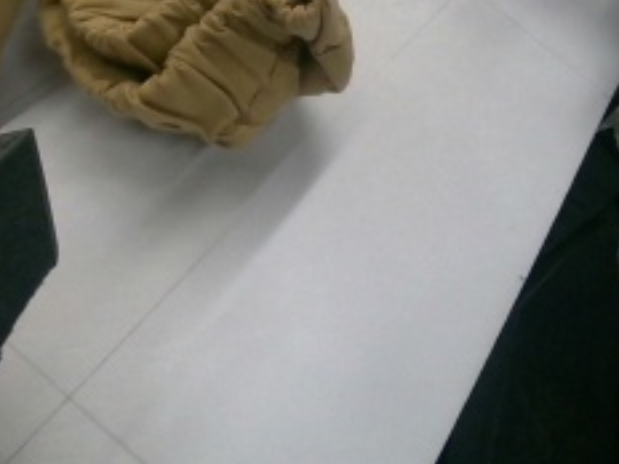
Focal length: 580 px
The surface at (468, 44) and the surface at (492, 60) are 16 mm apart.
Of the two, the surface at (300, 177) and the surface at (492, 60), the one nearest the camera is the surface at (300, 177).
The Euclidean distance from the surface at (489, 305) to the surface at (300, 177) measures 94 mm.
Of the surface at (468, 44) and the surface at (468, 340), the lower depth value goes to the surface at (468, 340).
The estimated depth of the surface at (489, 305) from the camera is 241 mm.
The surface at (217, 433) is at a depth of 185 mm.
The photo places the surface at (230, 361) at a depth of 196 mm.
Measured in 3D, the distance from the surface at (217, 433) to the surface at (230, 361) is 23 mm.
